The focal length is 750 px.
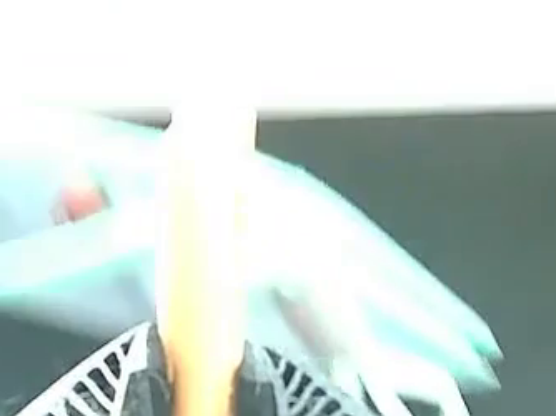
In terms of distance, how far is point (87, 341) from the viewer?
42.4cm

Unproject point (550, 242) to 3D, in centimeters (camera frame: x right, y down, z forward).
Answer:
(14.2, 1.8, 39.9)

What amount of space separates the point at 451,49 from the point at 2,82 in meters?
0.294

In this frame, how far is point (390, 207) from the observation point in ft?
1.436

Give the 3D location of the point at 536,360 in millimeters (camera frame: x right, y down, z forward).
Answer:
(123, 72, 358)

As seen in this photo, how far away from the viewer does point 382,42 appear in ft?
1.446

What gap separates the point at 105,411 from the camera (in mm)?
109

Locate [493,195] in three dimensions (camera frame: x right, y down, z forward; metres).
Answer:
(0.121, -0.007, 0.426)

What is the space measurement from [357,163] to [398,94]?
0.169 ft

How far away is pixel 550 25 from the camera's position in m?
0.419

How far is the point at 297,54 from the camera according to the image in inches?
18.08

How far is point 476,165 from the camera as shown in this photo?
44.2cm

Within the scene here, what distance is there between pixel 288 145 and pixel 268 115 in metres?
0.032

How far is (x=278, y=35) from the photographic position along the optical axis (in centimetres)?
45.0

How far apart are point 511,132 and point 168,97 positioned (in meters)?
0.219

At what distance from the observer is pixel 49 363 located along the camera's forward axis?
0.421 metres

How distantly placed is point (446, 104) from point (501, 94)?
33mm
